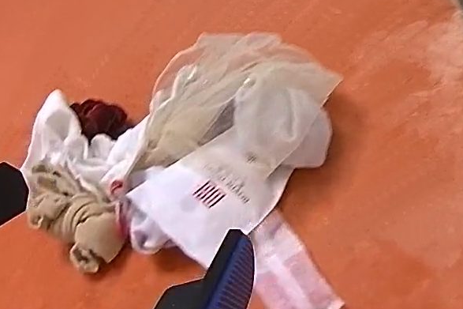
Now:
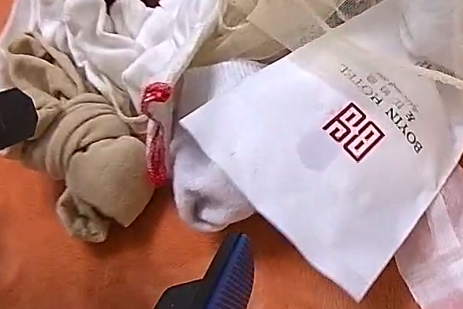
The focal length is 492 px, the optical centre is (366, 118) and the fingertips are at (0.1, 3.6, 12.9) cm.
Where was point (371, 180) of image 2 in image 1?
[217, 216]
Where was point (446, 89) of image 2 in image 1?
[256, 169]
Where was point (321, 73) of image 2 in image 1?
[194, 168]
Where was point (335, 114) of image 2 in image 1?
[200, 187]
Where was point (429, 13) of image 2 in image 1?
[243, 131]
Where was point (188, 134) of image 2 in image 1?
[132, 203]
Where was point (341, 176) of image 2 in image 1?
[201, 214]
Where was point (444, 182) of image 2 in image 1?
[264, 217]
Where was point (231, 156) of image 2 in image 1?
[152, 209]
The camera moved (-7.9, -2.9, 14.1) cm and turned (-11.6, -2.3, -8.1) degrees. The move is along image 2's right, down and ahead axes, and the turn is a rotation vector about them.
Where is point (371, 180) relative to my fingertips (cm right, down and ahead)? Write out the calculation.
Same point in image 1: (217, 216)
Lens distortion: too large to triangulate
Depth by eye ≈ 13.6 cm
Right of the camera = (x − centre x) × depth / focal length = (371 − 366) × 13.6 / 492 = 0.1 cm
Down from the camera = (y − centre y) × depth / focal length = (180 − 118) × 13.6 / 492 = 1.7 cm
Offset = (right, down, depth) − fingertips = (0.1, 1.7, 13.6) − (0.1, 3.6, 12.9) = (0.0, -1.9, 0.7) cm
Between the fingers? maybe
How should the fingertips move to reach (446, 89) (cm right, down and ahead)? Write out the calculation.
Same point in image 1: (256, 169)
Lens distortion: small
With the camera's turn undone = (256, 169) rotated by (11.6, 2.3, 8.1) degrees = (277, 55)
Parallax in x = 277 − 446 = -169 px
Pixels from centre = 277 − 366 = -89 px
Depth = (focal length × move right − pixels from centre × move ahead) / parallax = (492 × (-7.9) − (-89) × 14.1) / (-169) = (-3886.8 − (-1254.9)) / (-169) = -2631.9 / (-169) = 15.6 cm
Right of the camera = (x − centre x) × depth / focal length = (446 − 366) × 15.6 / 492 = 2.5 cm
Down from the camera = (y − centre y) × depth / focal length = (89 − 118) × 15.6 / 492 = -0.9 cm
Offset = (right, down, depth) − fingertips = (2.5, -0.9, 15.6) − (0.1, 3.6, 12.9) = (2.4, -4.5, 2.7) cm
Between the fingers? no
